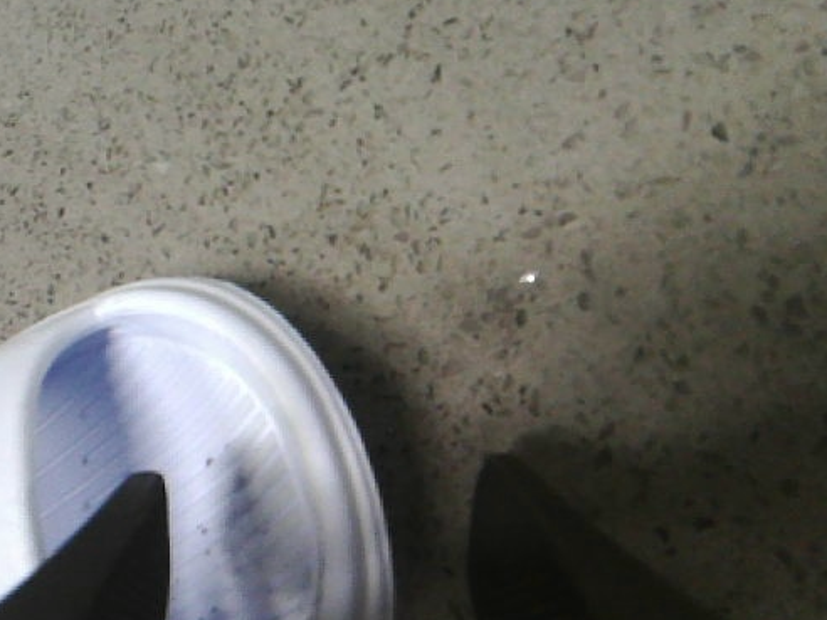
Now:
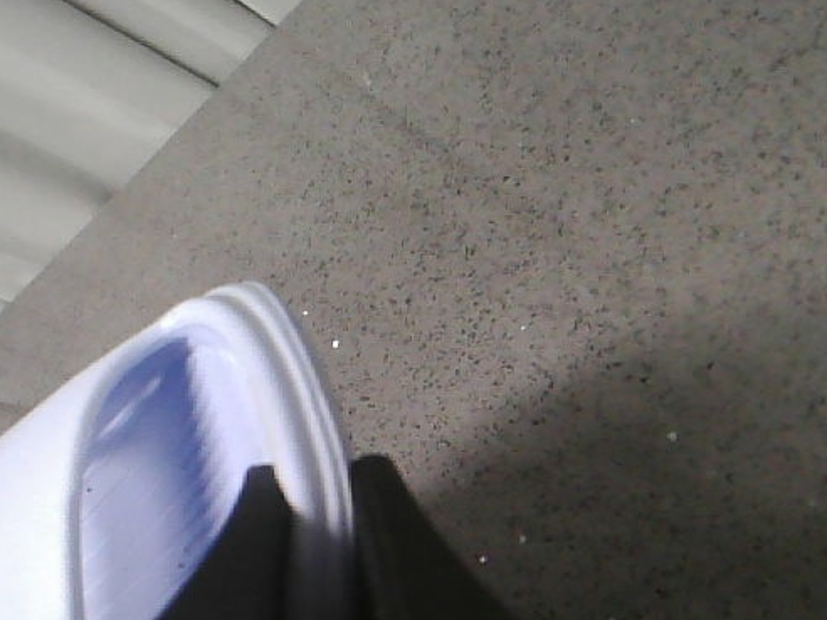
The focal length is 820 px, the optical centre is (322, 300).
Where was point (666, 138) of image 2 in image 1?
[198, 193]
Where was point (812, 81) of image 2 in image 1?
[400, 112]
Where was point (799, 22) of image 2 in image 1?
[379, 8]
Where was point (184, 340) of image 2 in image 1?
moved
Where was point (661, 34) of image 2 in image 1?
[191, 12]
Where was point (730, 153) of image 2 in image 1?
[286, 230]
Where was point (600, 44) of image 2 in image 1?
[111, 22]
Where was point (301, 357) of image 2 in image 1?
moved
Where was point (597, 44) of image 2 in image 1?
[106, 21]
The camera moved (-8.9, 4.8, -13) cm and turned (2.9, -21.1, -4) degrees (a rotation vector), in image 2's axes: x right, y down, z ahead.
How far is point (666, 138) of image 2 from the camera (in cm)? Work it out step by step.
Same point in image 1: (198, 193)
Lens distortion: small
Without the rotation = (198, 193) rotated by (-2.9, 21.1, 4) degrees = (510, 236)
Shift in x = 510 - 666 = -156 px
Pixels from centre = 510 - 322 = 188 px
Depth = (focal length * move right - pixels from centre * move ahead) / shift = (820 * (-8.9) - 188 * (-13)) / (-156) = (-7298 - (-2444)) / (-156) = -4854 / (-156) = 31.1 cm
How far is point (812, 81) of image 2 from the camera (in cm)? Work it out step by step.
Same point in image 1: (400, 112)
Lens distortion: small
Without the rotation = (400, 112) rotated by (-2.9, 21.1, 4) degrees = (742, 155)
Shift in y = 155 - 81 = 74 px
Pixels from centre = 155 - 300 = -145 px
Depth = (focal length * move down - pixels from centre * move ahead) / shift = (820 * 4.8 - (-145) * (-13)) / 74 = (3936 - 1885) / 74 = 2051 / 74 = 27.7 cm
